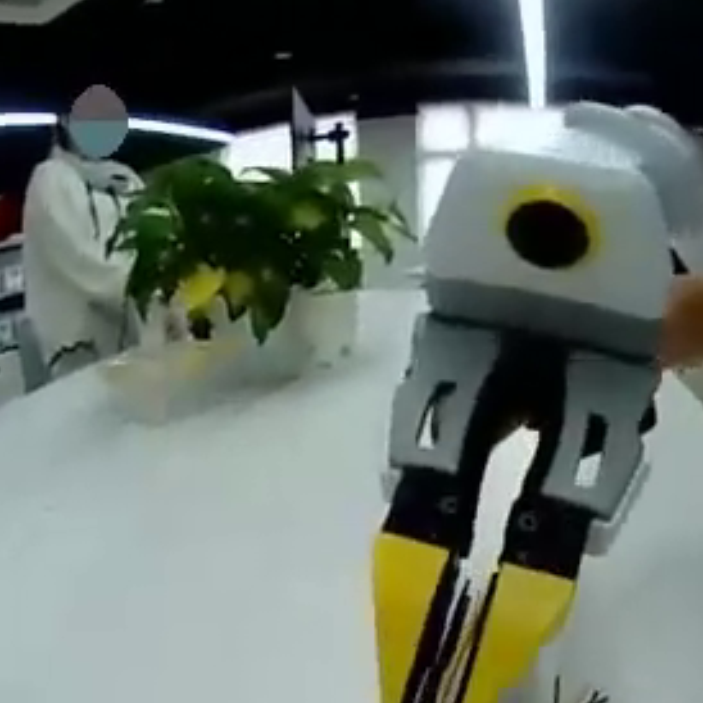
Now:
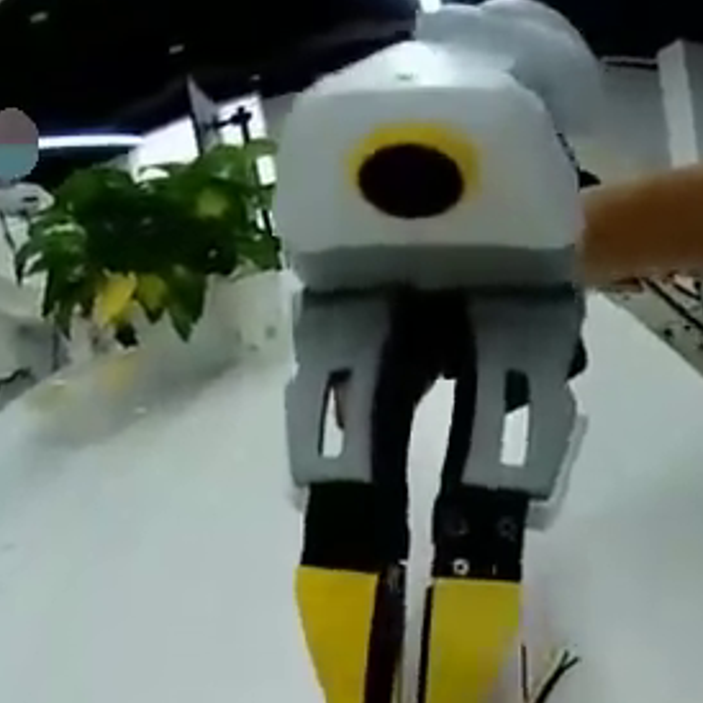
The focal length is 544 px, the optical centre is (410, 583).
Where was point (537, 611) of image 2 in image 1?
[575, 647]
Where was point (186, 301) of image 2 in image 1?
[267, 306]
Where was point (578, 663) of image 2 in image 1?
[606, 702]
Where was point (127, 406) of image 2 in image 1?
[194, 395]
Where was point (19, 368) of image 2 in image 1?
[82, 340]
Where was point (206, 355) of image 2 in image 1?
[278, 362]
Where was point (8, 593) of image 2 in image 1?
[54, 551]
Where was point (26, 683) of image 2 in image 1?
[63, 638]
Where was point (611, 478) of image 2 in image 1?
[655, 539]
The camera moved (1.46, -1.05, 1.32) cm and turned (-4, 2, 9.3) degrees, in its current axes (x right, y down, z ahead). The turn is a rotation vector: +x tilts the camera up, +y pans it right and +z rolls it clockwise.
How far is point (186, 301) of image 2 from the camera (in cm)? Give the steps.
In image 1: (267, 306)
Lens distortion: too large to triangulate
Depth: about 49.7 cm
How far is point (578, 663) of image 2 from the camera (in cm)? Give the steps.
In image 1: (606, 702)
Lens distortion: too large to triangulate
Depth: about 20.9 cm
